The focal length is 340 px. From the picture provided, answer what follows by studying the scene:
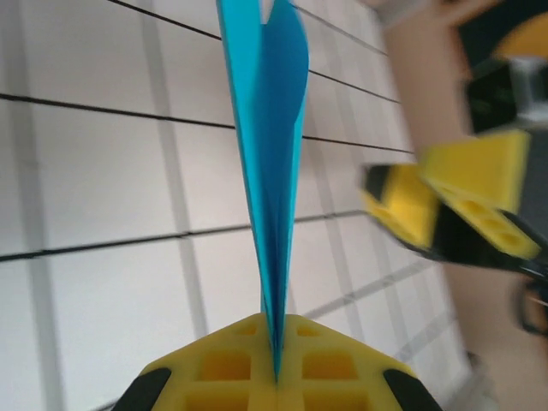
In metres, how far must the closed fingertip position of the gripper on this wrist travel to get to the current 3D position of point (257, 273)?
0.220

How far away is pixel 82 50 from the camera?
24.8cm

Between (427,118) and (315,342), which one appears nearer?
(315,342)

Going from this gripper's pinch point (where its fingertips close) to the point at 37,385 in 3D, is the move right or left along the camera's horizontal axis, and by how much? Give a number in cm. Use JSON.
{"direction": "left", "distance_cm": 13.2}

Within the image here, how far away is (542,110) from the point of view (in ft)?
0.643

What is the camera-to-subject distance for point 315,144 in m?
0.426

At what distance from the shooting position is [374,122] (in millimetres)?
559

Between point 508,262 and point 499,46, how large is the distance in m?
0.593

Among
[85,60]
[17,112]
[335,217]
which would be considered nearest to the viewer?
[17,112]

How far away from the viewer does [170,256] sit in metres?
0.258

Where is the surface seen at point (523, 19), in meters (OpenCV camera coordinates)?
(0.432, -0.324, 0.578)

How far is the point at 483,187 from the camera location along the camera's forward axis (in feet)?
0.454

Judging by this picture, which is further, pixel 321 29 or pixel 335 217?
pixel 321 29

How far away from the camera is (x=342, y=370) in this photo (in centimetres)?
7.2

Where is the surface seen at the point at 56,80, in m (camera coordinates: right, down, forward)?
(-0.148, -0.087, 0.231)

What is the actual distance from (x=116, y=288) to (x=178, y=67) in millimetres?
199

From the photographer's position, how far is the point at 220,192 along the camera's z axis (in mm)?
305

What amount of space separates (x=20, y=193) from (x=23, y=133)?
3.9cm

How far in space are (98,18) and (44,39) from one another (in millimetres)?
50

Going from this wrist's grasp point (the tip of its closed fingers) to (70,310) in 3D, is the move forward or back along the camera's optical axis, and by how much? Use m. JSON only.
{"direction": "forward", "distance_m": 0.111}

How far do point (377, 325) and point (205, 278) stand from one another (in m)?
0.256

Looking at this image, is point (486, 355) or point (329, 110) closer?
point (329, 110)

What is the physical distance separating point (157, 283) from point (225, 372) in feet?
0.620

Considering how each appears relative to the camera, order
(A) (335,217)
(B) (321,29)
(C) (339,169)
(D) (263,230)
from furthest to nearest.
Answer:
(B) (321,29)
(C) (339,169)
(A) (335,217)
(D) (263,230)

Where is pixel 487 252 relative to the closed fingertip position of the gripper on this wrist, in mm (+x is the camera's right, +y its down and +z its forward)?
(125, -8, 103)

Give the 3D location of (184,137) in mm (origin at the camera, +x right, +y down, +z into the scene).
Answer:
(-76, -61, 293)

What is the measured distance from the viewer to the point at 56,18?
0.240 m
